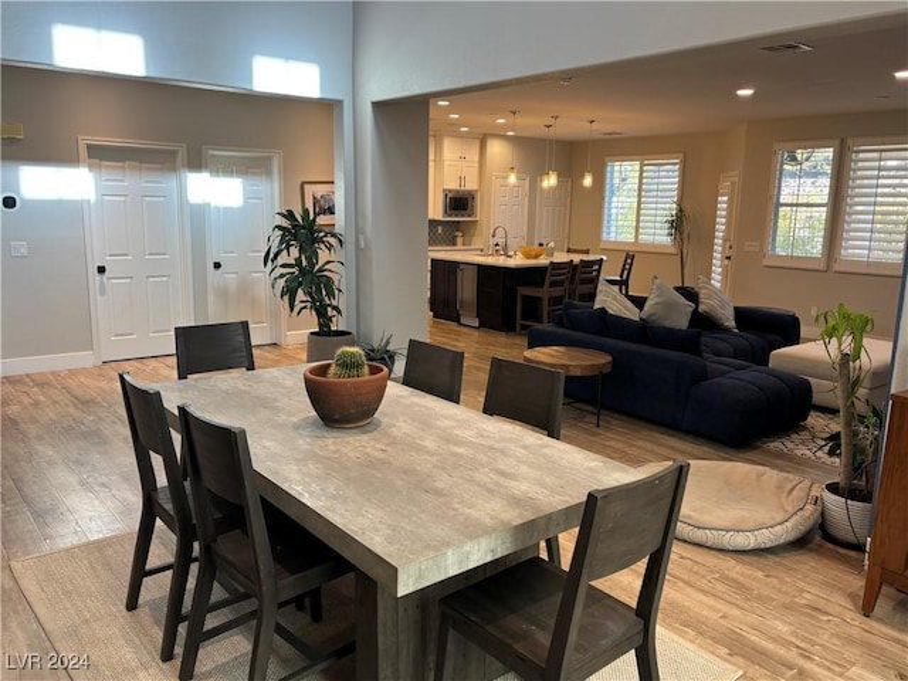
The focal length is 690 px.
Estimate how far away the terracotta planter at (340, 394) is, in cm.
230.9
